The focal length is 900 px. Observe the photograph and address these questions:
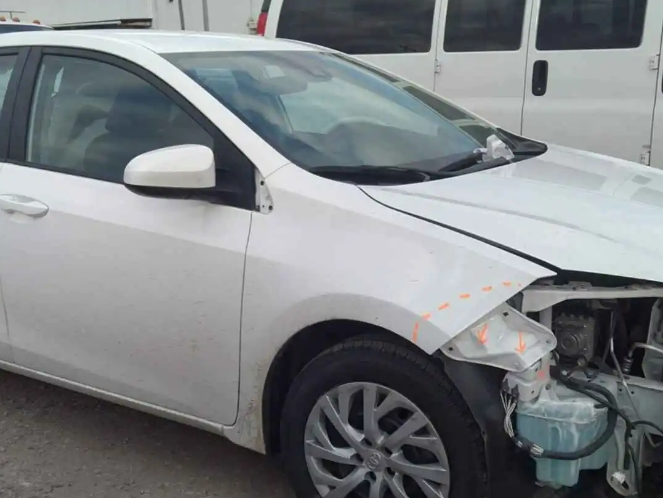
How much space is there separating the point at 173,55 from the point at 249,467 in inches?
64.4

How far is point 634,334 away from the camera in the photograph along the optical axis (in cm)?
286

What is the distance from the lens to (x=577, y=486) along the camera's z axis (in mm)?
2777

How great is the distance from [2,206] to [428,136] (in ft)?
5.61

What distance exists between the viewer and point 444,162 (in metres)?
3.38

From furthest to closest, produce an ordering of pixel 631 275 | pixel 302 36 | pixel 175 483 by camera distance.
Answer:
pixel 302 36
pixel 175 483
pixel 631 275

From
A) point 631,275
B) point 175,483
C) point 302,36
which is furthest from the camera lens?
point 302,36

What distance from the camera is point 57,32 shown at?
12.7 ft

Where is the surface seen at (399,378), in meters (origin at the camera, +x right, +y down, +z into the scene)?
(0.20, 0.38, 2.66)

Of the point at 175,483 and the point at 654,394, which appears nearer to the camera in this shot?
the point at 654,394

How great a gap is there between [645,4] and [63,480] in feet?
15.1

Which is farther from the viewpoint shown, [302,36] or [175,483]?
[302,36]

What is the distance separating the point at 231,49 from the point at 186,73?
1.46ft

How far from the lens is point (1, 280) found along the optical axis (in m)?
3.63

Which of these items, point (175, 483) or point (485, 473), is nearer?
point (485, 473)

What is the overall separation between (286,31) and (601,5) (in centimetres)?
242

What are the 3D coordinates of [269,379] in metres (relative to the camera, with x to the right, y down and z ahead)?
(-0.21, 0.44, 3.01)

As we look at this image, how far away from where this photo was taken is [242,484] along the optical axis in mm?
3463

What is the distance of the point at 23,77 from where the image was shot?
3733mm

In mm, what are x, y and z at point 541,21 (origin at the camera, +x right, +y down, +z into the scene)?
(1421, -1535, 6220)

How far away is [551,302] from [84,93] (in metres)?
2.00

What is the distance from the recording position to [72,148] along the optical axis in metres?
3.51

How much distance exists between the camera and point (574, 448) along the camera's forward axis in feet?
8.38
